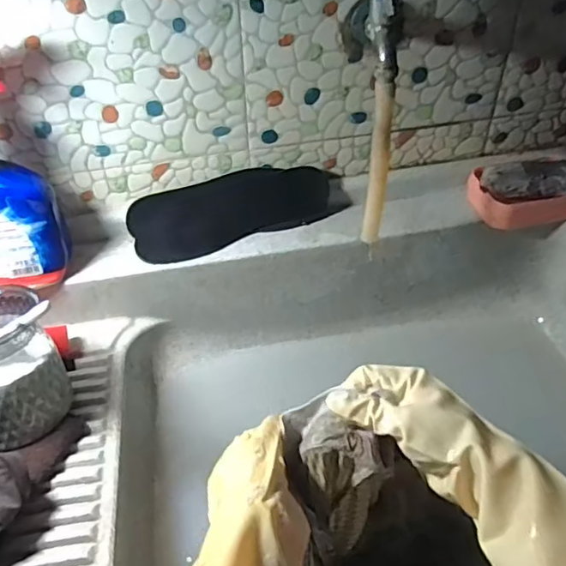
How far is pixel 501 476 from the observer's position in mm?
402

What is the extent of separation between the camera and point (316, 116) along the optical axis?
0.635m

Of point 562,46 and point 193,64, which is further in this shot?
point 562,46

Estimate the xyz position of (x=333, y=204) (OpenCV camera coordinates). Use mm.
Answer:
(60, -96, 683)

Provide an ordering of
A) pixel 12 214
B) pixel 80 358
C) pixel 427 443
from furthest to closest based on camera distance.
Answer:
pixel 80 358
pixel 12 214
pixel 427 443

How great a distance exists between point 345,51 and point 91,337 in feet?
1.409

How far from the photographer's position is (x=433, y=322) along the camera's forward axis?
0.768m

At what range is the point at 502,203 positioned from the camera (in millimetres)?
648

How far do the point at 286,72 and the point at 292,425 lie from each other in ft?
1.184

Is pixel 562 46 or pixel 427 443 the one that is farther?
pixel 562 46

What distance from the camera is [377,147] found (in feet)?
1.820

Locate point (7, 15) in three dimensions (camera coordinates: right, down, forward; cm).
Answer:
(-25.9, -25.2, 49.5)

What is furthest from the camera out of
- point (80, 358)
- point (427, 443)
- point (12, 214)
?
point (80, 358)

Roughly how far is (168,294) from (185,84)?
0.242 m

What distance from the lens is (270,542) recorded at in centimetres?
39.1

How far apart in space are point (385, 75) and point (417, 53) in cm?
11.7

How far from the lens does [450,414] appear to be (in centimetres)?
42.8

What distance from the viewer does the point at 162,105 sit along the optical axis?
23.17 inches

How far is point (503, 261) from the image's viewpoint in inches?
28.43

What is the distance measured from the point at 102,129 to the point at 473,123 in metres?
0.438

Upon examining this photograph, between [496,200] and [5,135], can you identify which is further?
[496,200]

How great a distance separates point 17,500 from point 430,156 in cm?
57.8

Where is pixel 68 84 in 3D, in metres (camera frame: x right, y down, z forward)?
(-0.222, -0.205, 0.553)
